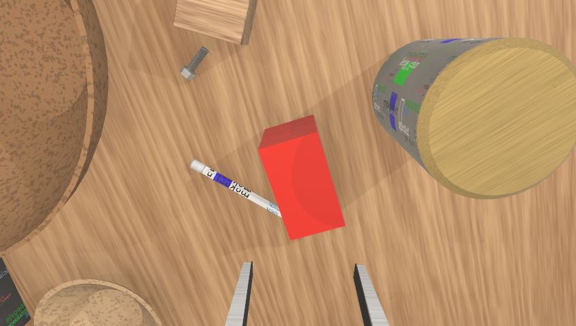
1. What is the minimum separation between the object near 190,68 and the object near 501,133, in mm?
118
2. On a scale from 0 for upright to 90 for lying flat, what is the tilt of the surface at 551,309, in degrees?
90
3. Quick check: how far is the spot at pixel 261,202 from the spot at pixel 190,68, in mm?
113
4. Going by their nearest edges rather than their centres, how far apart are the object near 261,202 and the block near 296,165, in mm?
5
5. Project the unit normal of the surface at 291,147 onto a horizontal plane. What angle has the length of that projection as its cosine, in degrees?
90
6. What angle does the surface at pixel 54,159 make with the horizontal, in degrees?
57
